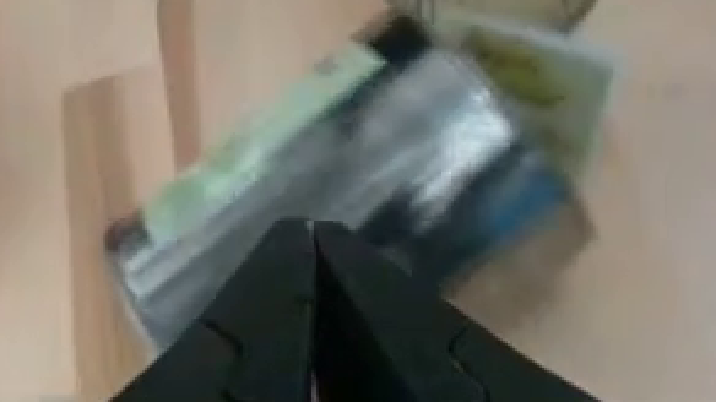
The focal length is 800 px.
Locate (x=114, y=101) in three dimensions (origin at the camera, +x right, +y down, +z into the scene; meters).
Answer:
(-0.089, -0.036, 0.280)

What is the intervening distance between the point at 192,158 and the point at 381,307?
0.641 feet

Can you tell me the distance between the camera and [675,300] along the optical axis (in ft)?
0.722

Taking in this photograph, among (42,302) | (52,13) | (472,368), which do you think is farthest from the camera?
(52,13)

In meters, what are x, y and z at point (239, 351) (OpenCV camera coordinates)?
(-0.010, 0.013, 0.069)

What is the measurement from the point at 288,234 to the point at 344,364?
2.1cm

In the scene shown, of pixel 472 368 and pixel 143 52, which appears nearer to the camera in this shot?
pixel 472 368

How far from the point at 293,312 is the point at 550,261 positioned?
0.532ft

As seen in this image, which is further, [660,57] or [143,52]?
[143,52]

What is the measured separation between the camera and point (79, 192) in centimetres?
27.3

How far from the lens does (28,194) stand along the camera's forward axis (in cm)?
27.8

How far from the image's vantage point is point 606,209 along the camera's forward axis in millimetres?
230

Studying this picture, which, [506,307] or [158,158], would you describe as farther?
[158,158]

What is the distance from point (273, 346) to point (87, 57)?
0.247 m

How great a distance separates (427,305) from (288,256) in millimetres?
18

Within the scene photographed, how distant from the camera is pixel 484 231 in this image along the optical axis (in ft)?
0.605

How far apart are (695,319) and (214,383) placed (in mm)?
181

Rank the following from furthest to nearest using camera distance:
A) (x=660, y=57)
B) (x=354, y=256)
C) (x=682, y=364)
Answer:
(x=660, y=57) → (x=682, y=364) → (x=354, y=256)

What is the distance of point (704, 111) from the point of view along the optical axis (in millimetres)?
232

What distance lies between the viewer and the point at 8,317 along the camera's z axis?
0.264 meters

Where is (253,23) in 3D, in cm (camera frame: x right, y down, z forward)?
(-3.7, -6.2, 27.5)

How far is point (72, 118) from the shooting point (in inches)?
11.12

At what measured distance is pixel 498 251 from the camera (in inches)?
7.56
